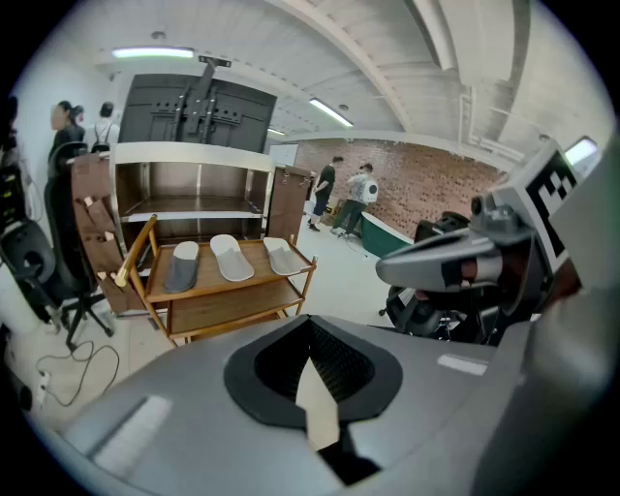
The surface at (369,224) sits 265 cm from the camera.
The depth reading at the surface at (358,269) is 198 cm.
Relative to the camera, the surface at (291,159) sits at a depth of 287 cm.
